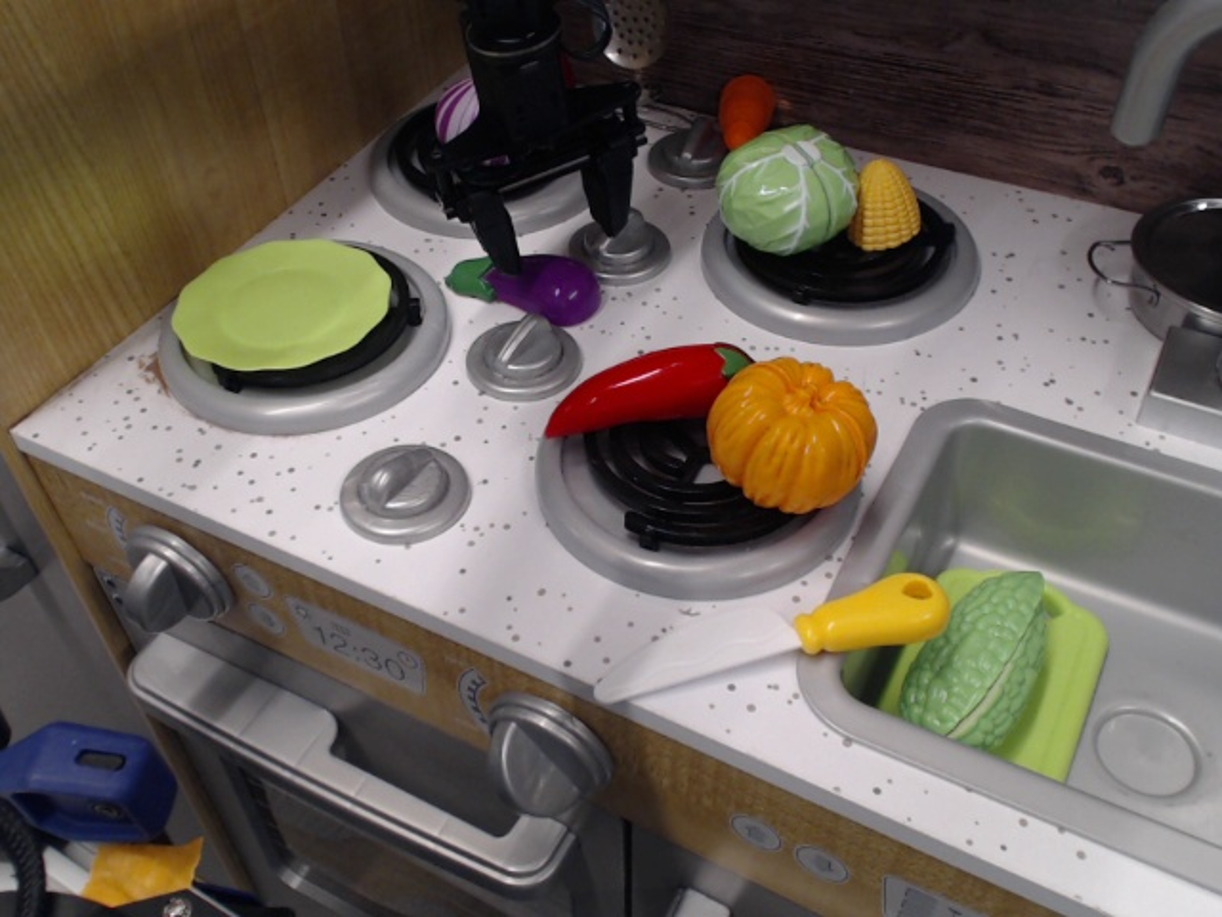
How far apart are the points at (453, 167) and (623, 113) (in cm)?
8.5
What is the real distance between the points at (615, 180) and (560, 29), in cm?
8.0
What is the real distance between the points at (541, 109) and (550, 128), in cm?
1.1
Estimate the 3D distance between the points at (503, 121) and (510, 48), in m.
0.038
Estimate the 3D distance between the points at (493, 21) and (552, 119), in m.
0.051
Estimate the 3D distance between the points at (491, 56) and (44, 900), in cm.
34.4
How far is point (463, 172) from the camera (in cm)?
51.6
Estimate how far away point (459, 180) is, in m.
0.516
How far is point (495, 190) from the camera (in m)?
0.516
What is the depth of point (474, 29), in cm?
47.2
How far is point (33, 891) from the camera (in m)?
0.263
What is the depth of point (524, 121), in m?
0.498
